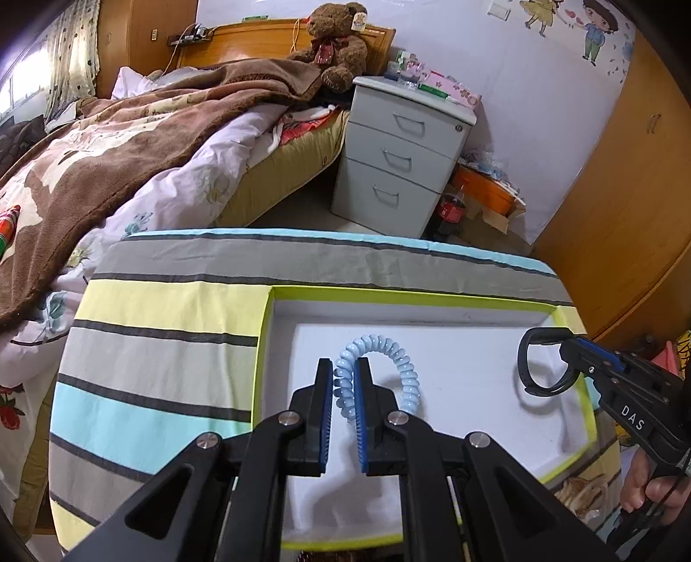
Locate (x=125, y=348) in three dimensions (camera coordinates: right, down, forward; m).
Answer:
(-0.160, 0.038, 0.145)

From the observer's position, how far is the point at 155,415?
12.7cm

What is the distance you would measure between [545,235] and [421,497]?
4.841 feet

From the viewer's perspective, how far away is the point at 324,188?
113.7 centimetres

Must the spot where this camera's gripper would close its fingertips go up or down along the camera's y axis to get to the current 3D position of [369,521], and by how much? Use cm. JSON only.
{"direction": "down", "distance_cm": 9.7}

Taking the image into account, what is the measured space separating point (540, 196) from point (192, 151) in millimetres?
1432

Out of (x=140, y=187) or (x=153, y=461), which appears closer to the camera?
(x=153, y=461)

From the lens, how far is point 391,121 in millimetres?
699

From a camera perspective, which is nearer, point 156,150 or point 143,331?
point 143,331

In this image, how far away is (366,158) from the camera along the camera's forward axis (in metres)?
0.831

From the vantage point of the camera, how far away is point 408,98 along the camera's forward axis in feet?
2.034

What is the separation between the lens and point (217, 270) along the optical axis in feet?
0.658

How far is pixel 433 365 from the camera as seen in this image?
184 mm

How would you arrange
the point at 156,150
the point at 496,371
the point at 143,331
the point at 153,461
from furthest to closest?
the point at 156,150 > the point at 496,371 > the point at 143,331 > the point at 153,461

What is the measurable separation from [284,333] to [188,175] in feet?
1.213

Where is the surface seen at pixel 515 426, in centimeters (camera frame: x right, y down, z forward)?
(14.0, 10.4, 16.2)

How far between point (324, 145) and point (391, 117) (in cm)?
23.5

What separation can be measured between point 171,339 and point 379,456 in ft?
0.535

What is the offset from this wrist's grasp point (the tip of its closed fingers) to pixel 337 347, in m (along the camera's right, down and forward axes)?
(-0.003, 0.000, 0.049)

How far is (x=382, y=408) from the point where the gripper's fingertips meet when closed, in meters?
0.048

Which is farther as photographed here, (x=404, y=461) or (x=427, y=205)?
(x=427, y=205)

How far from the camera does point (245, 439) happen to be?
0.070m

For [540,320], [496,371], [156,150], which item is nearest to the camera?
[496,371]

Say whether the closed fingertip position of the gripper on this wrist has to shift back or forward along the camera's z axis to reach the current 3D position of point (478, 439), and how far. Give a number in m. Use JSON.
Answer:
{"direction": "back", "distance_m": 0.069}

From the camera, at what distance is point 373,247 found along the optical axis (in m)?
0.249

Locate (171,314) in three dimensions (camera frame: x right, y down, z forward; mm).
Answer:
(-128, 12, 170)

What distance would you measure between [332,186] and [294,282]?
3.462 ft
